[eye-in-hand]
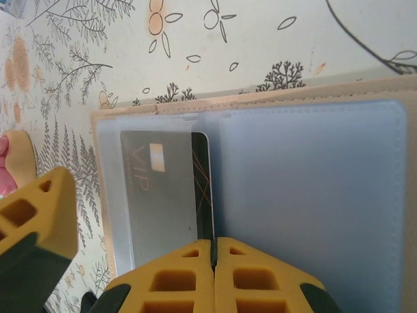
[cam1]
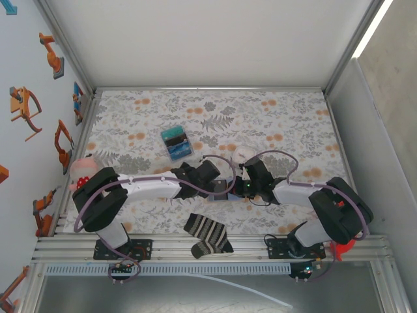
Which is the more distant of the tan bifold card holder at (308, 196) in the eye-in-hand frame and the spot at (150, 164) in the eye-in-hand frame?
the spot at (150, 164) in the eye-in-hand frame
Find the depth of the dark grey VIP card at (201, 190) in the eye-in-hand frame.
9.9 centimeters
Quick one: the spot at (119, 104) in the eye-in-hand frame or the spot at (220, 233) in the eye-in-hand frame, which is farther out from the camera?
the spot at (119, 104) in the eye-in-hand frame
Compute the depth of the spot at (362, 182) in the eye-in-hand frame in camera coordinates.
6.7 centimeters
